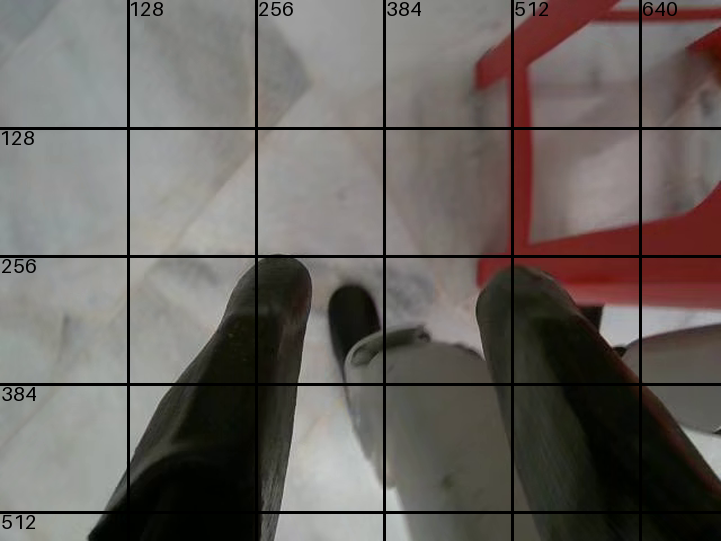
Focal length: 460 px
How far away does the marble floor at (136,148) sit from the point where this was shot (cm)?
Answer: ~62.8cm
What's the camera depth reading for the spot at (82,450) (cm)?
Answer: ~64.9cm
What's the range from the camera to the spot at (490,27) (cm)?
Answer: ~63.0cm
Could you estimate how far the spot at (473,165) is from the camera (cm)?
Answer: ~64.0cm
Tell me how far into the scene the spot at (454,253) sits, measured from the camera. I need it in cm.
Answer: ~64.6cm
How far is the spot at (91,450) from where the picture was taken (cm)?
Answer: ~64.9cm
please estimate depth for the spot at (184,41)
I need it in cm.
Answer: ~62.0cm
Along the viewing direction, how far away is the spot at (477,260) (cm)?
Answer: ~64.7cm
